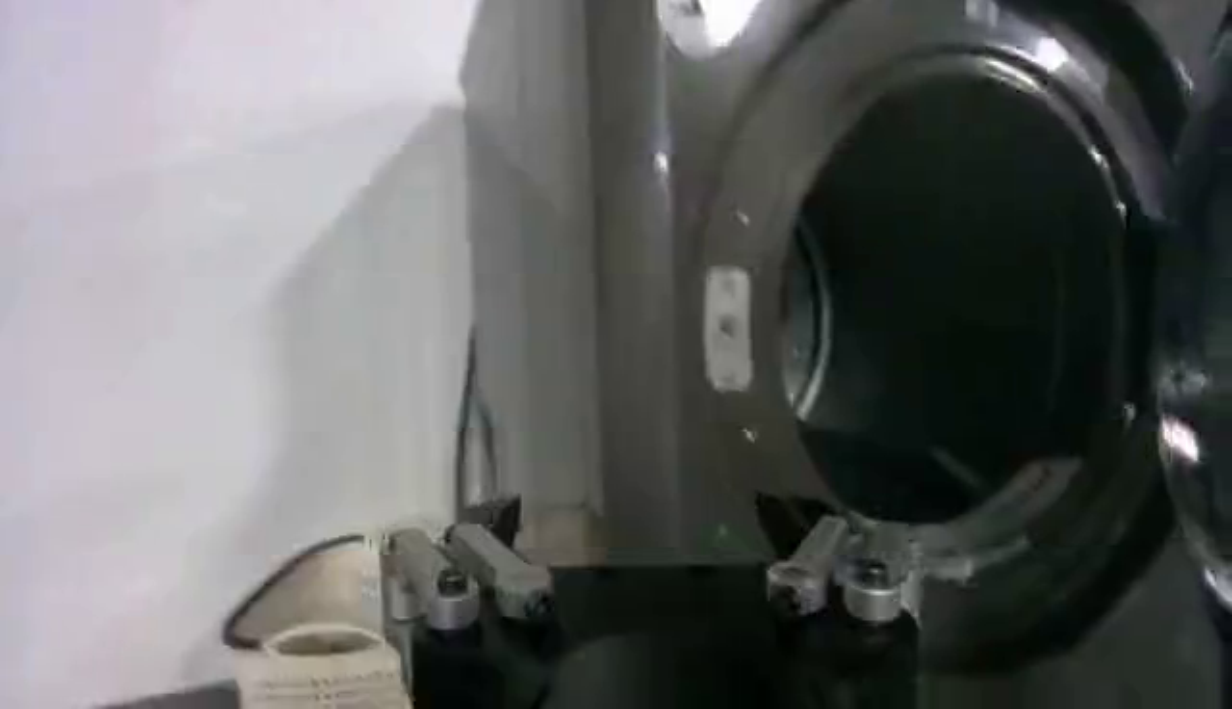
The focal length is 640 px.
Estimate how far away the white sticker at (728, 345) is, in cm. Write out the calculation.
Physical size: about 8.7 cm
Opposite edges: (728, 266), (728, 390)
Size in the image = 390 - 266 = 124 px
Depth = focal length * physical size / size in the image = 640 * 8.7 / 124 = 44.9 cm
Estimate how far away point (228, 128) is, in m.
0.99
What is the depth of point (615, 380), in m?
0.43
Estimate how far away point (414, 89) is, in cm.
107.6
